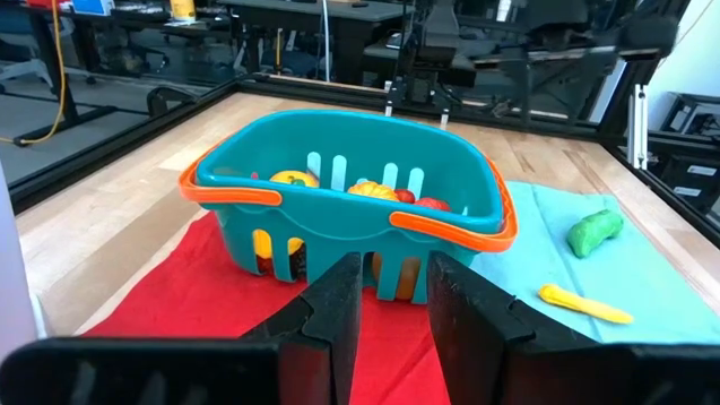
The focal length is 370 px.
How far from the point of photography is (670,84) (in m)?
3.200

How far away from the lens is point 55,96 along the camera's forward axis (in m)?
3.145

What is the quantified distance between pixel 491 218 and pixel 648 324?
0.605 ft

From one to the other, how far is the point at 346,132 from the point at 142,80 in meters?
3.968

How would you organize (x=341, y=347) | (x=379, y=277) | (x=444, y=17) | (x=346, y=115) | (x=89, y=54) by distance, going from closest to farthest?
(x=341, y=347)
(x=379, y=277)
(x=346, y=115)
(x=444, y=17)
(x=89, y=54)

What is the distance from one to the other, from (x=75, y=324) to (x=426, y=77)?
0.639m

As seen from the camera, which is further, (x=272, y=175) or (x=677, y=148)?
(x=677, y=148)

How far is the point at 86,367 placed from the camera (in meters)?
0.035

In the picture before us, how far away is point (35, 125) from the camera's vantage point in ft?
8.556

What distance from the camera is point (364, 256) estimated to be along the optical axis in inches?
10.06

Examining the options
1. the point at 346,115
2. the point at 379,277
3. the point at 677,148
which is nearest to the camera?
the point at 379,277

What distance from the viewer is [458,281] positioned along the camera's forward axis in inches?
3.26

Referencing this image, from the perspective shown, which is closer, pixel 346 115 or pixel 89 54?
pixel 346 115

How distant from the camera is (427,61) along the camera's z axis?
0.662 meters

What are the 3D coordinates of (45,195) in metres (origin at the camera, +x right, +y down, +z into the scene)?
(-0.317, -0.007, 0.368)

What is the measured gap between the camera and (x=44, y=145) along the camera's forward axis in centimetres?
235.1

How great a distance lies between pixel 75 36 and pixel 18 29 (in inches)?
15.12

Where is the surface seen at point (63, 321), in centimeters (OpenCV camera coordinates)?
(-20.3, 8.2, 24.8)

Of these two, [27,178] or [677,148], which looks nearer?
[27,178]

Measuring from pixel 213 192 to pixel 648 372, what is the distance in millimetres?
237

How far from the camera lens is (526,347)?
0.055 m

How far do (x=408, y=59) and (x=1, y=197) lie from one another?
25.40 inches

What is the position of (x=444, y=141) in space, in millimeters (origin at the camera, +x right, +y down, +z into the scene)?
(81, -58, 350)
